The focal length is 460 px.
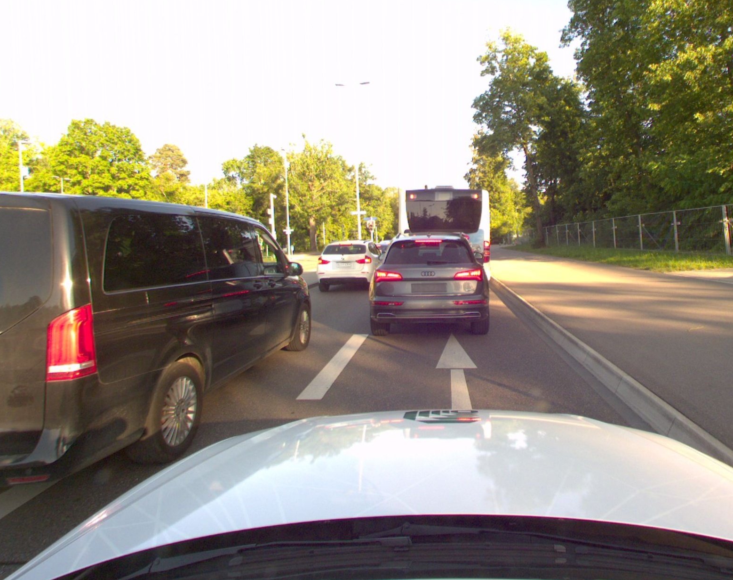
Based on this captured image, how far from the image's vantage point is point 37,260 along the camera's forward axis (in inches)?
103

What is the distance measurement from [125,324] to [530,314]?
7034mm

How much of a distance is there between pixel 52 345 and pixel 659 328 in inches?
254

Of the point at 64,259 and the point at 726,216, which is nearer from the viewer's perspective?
the point at 64,259

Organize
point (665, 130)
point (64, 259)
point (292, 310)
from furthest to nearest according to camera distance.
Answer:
point (665, 130)
point (292, 310)
point (64, 259)

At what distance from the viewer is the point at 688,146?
60.5 ft

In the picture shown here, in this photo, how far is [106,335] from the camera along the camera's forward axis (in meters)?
2.90

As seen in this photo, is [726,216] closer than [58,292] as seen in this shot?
No

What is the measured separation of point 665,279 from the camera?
10911 millimetres

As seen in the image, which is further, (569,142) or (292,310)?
(569,142)

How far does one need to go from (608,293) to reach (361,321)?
533 centimetres

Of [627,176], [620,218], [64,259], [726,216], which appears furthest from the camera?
[620,218]

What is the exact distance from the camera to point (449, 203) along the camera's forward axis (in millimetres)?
12033

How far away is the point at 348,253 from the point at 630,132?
21.6m

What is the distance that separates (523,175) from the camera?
47.0m

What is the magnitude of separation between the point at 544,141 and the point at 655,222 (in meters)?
18.5

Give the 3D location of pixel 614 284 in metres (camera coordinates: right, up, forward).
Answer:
(6.21, 0.09, 10.60)

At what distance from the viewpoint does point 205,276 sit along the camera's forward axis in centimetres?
402

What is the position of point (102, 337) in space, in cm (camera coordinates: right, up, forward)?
(-142, -24, 283)

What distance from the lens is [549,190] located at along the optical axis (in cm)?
4275

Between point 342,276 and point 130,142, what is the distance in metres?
71.7

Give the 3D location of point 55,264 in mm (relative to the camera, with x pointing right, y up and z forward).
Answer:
(-1574, 149, 2644)

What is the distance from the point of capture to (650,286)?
9.82 metres
